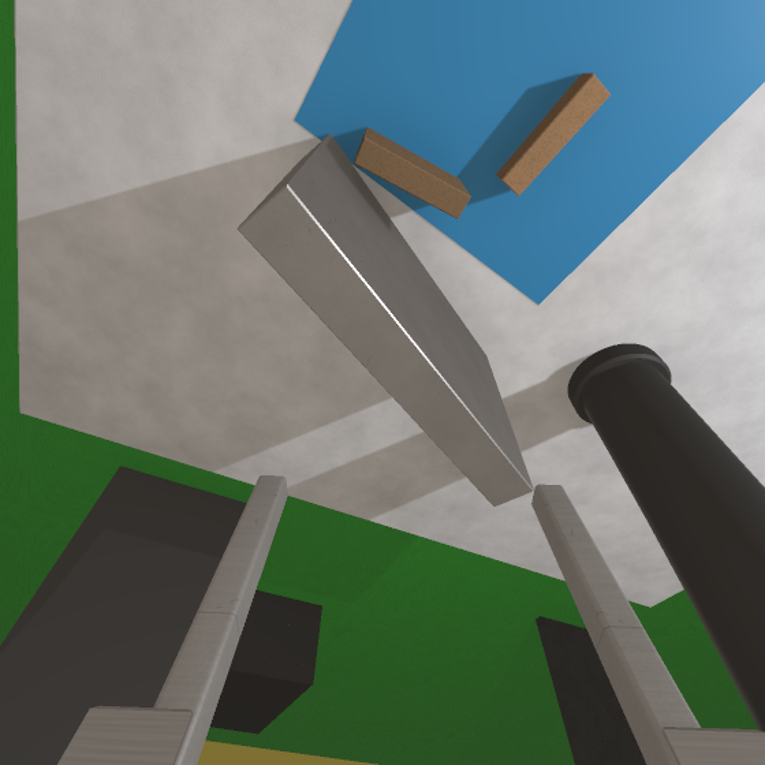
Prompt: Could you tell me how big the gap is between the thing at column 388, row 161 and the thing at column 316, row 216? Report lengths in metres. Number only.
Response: 0.009

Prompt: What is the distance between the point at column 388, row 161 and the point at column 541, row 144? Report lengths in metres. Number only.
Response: 0.108

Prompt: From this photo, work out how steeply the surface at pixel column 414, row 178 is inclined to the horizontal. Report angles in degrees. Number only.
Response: 0

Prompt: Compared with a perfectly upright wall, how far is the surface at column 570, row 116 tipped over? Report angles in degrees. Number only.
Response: 89

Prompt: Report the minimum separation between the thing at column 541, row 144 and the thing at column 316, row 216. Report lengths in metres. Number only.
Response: 0.081

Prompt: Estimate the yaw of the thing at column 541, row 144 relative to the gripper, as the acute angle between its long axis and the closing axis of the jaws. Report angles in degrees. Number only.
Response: 54

